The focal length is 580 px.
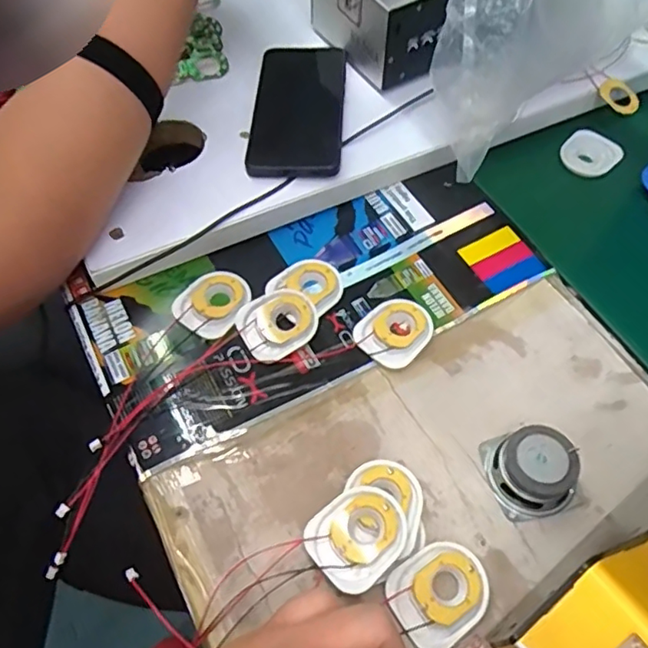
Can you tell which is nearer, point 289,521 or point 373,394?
point 289,521

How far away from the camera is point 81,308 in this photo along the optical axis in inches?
17.67

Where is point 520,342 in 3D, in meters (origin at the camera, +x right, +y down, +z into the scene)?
(0.146, 0.013, 0.433)

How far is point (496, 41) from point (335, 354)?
0.245m

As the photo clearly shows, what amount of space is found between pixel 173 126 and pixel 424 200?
23.4 centimetres

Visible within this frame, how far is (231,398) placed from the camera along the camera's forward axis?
0.408 m

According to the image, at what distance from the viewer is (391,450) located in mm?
392

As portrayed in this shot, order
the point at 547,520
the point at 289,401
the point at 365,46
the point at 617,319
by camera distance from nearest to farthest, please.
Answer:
the point at 547,520 → the point at 289,401 → the point at 365,46 → the point at 617,319

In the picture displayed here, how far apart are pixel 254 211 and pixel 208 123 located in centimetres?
11.5

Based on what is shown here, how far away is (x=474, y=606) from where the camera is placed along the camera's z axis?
0.332 meters

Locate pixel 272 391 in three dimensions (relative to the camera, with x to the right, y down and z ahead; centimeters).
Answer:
(-3.7, 4.8, 41.2)

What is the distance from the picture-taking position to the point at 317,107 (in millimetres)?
627

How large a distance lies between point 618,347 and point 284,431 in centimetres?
25.4

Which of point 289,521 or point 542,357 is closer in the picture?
point 289,521

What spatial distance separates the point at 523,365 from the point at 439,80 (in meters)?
0.225

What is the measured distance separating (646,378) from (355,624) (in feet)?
0.911

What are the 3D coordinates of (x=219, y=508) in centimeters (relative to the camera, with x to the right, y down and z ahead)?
(-6.5, 11.6, 36.6)

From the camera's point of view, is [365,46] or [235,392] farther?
[365,46]

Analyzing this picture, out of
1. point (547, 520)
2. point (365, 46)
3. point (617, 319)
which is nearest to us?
point (547, 520)

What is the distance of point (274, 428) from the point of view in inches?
15.68

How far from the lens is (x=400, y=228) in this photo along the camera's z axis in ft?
1.615

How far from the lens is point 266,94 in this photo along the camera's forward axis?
54.1 centimetres

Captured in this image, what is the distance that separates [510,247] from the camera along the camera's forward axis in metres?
0.473
